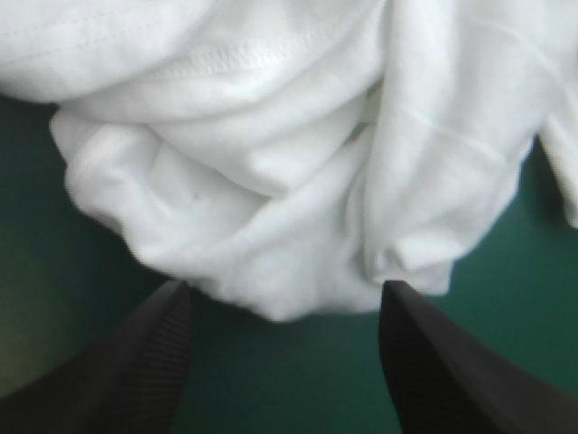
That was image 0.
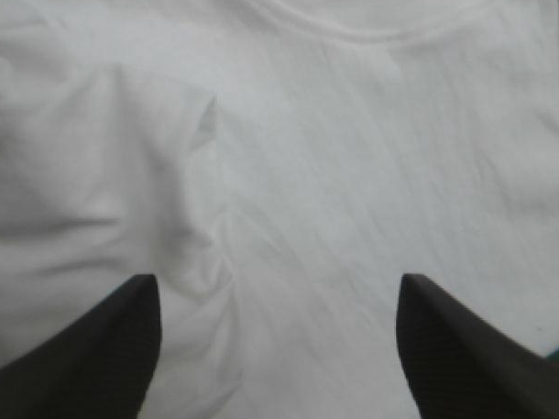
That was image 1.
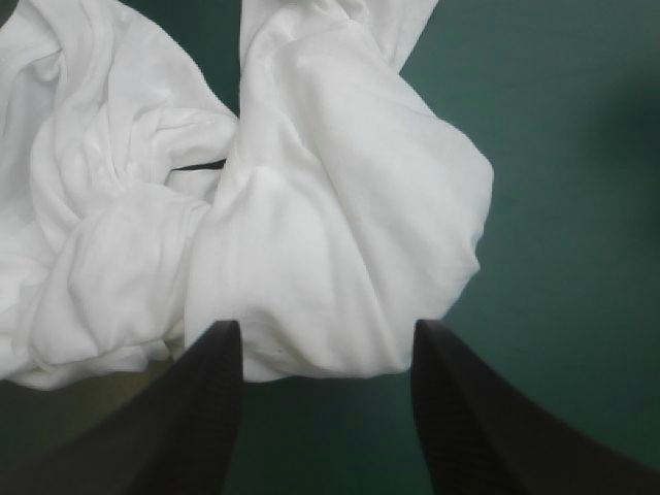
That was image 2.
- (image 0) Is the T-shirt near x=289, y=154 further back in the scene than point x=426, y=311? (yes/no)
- yes
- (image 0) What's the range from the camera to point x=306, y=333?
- approx. 16.4 cm
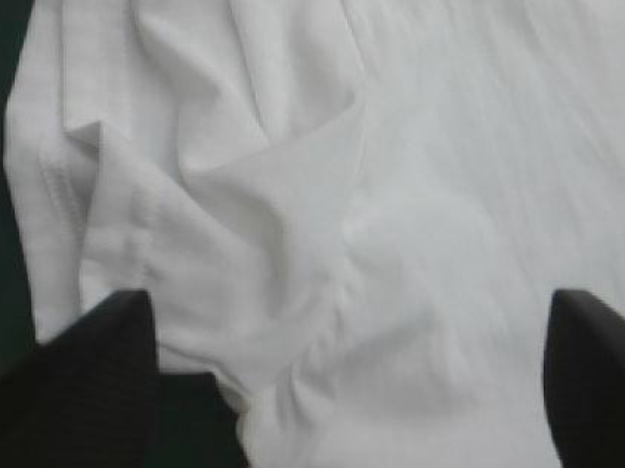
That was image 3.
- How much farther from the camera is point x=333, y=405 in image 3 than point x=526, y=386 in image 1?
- 15.3 cm
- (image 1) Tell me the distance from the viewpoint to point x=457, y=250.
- approx. 21.3 cm
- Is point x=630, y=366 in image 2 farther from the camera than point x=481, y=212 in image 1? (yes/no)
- yes
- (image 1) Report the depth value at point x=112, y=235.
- approx. 16.2 cm
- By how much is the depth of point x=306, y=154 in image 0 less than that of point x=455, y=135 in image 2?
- 7.7 cm
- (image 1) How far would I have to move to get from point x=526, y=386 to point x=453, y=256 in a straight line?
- approx. 14.8 cm
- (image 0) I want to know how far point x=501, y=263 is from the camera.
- approx. 18.6 cm
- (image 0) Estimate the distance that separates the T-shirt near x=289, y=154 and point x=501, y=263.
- approx. 10.5 cm
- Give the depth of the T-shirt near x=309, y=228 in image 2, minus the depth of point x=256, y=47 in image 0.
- 8.4 cm
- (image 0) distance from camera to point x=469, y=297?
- approx. 18.2 cm
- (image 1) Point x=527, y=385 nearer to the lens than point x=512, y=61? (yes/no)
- yes
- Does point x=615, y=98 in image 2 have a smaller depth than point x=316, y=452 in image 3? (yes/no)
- no
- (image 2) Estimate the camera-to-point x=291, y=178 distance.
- approx. 23.2 cm
